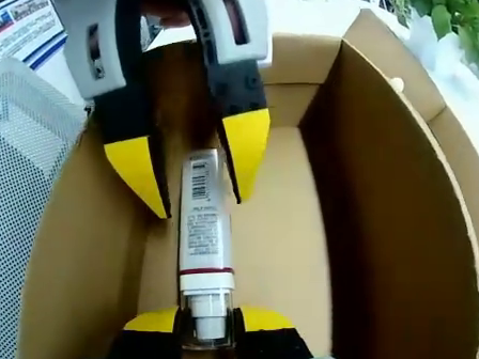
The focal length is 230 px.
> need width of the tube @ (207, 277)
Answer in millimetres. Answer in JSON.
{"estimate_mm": 27}
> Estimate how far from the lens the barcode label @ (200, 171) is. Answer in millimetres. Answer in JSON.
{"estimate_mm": 145}
